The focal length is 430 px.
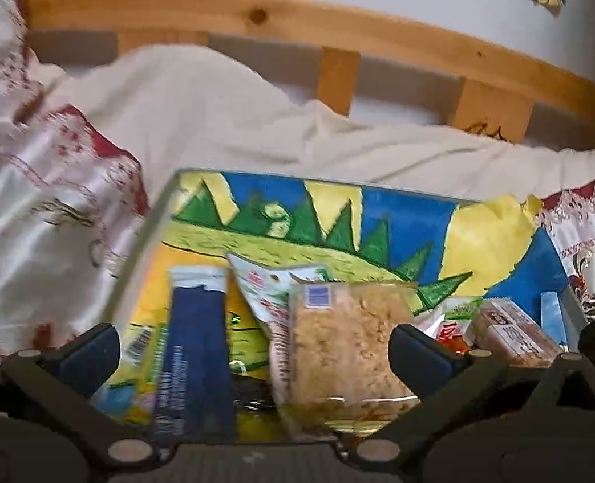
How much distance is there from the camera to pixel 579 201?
427 millimetres

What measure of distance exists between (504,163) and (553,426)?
47.8cm

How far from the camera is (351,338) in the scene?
23.7 cm

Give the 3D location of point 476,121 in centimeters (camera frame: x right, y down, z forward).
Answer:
(24.9, -16.2, 52.8)

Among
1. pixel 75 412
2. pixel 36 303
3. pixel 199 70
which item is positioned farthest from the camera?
pixel 199 70

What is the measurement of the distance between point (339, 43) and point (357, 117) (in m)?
0.10

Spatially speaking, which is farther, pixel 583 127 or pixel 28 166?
pixel 583 127

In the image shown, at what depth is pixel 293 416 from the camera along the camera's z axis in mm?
202

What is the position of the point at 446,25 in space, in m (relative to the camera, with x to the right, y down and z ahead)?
(0.217, -0.298, 0.513)

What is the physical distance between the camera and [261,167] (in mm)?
440

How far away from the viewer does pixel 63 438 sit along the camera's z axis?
59 millimetres

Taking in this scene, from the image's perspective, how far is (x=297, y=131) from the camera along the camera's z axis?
46.7cm

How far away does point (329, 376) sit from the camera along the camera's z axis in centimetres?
21.6

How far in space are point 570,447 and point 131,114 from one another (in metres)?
0.44

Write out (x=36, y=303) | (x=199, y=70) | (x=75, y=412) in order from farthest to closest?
(x=199, y=70)
(x=36, y=303)
(x=75, y=412)

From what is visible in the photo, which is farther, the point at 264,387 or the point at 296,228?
the point at 296,228

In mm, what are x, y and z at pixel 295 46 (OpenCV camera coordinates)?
(2, -239, 481)

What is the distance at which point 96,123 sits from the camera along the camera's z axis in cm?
36.0

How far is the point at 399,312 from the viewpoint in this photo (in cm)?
25.6

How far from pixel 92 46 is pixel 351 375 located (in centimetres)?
50.7

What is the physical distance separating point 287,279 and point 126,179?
0.17m

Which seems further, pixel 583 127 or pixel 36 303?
pixel 583 127

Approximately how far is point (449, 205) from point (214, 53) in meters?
0.31
